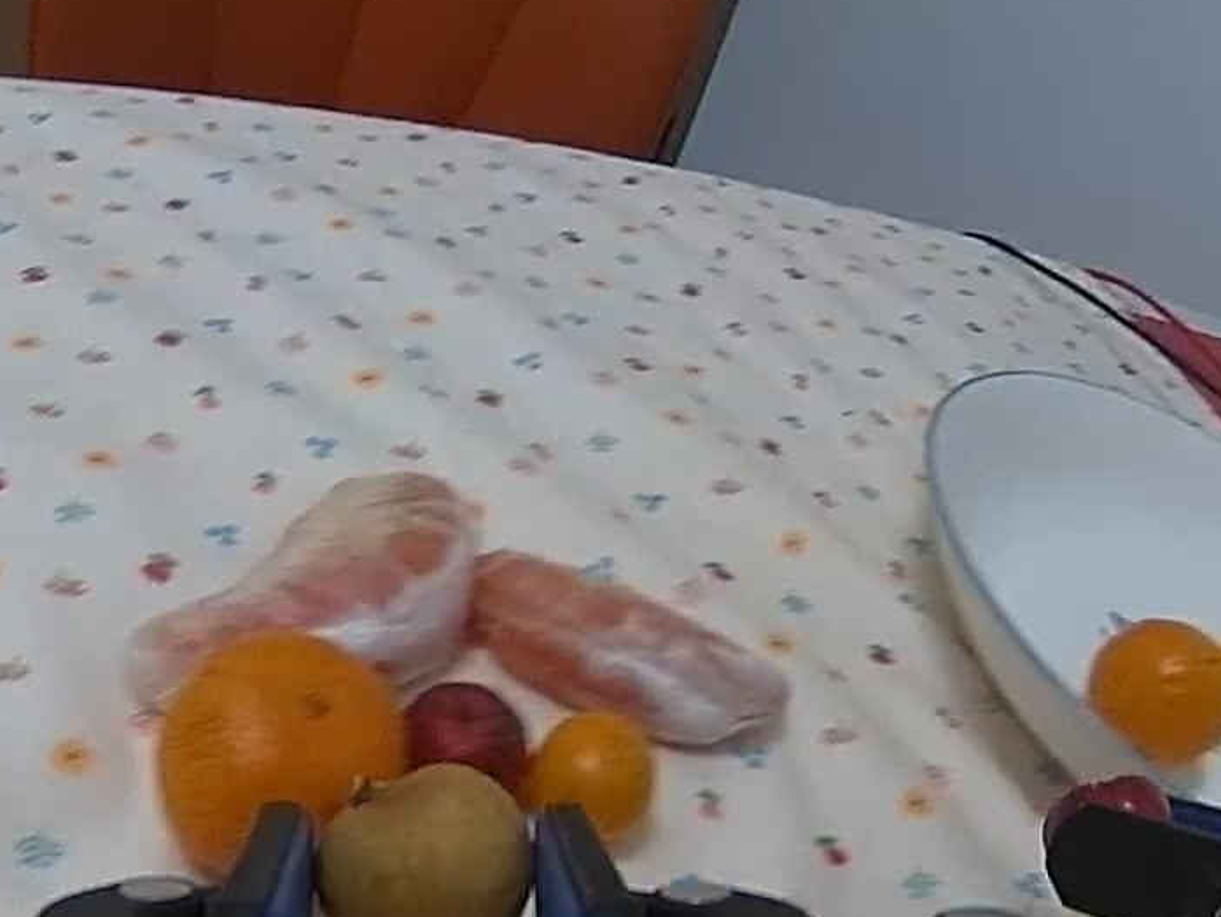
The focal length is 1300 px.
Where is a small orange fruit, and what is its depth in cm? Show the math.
Pixel: (275, 720)
Edges: (161, 796), (378, 676)
Size in the image = sqrt((378 - 161)^2 + (796 - 676)^2) = 248 px
Real size ≈ 4.1 cm
Distance from the camera = focal length * real size / size in the image = 1300 * 4.1 / 248 = 21.5 cm
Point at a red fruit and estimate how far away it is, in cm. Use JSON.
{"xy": [450, 720], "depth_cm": 23.5}
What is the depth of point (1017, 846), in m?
0.269
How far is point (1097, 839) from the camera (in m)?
0.186
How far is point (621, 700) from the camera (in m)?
0.263
